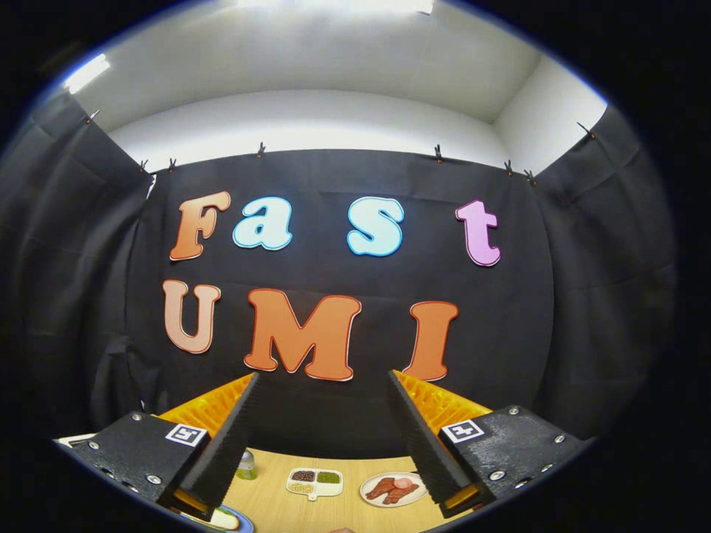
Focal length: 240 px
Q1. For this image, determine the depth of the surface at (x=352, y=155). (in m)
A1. 0.912 meters

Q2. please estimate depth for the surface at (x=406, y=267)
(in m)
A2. 0.757 meters

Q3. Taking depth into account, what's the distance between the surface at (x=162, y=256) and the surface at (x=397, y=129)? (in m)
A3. 1.757 meters

